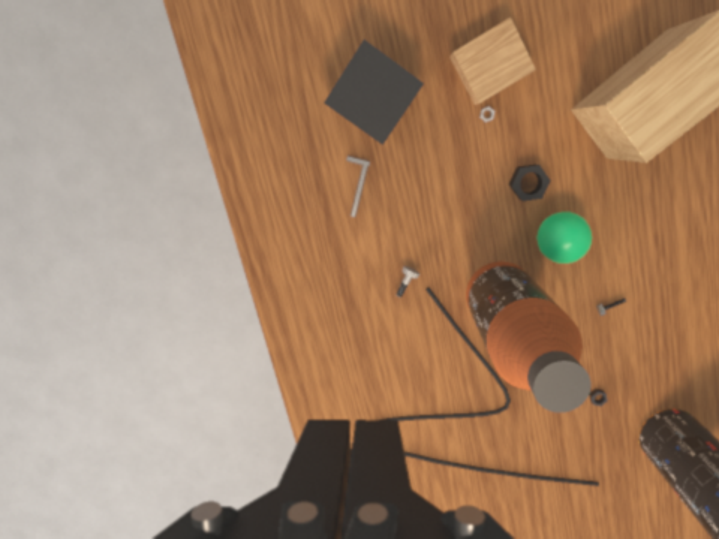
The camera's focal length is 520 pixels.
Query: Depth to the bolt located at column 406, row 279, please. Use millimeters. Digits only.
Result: 420
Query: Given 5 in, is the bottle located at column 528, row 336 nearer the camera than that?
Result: No.
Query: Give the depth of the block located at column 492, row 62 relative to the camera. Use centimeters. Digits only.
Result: 36.4
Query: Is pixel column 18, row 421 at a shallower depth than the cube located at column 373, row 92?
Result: No.
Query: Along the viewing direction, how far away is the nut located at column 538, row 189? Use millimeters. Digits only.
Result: 396
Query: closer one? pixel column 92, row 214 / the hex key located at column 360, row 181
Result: hex key located at column 360, row 181
